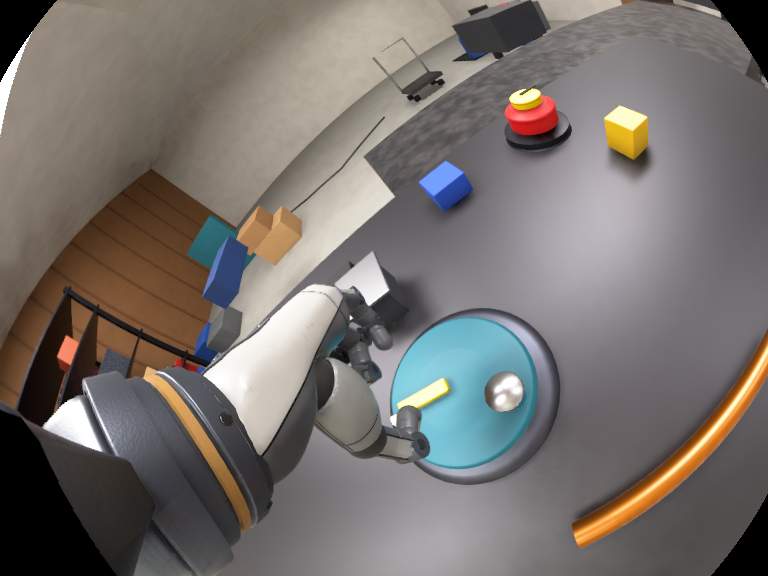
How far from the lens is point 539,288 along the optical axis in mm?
246

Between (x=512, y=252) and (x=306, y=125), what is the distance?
7437 millimetres

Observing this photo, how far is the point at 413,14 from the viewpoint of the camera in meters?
4.21

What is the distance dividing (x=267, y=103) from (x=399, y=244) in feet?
24.07

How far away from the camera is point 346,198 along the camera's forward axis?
2756 millimetres

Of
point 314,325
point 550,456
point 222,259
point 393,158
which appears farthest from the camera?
point 222,259

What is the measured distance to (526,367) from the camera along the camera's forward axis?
191 mm

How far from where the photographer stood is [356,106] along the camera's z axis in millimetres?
5314

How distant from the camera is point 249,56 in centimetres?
409.1

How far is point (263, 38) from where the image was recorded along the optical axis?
3.86 meters

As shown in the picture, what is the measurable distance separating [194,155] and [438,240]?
8.16m

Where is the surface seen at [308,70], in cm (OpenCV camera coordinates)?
(-191.5, -551.7, 486.1)

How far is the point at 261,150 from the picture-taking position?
5990mm

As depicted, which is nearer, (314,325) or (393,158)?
(314,325)

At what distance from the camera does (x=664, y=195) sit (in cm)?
16.8

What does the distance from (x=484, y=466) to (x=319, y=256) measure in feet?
8.08

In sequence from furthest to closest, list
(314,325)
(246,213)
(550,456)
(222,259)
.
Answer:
(246,213)
(222,259)
(550,456)
(314,325)

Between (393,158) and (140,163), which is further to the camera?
(140,163)

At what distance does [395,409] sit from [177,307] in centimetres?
552.0

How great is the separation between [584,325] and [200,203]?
28.490 feet

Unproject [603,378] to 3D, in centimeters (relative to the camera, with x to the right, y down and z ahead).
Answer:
(19.5, 8.0, 16.6)

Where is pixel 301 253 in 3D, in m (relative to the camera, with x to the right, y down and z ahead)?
(-0.919, -0.384, 2.811)

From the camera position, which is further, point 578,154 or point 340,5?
point 340,5
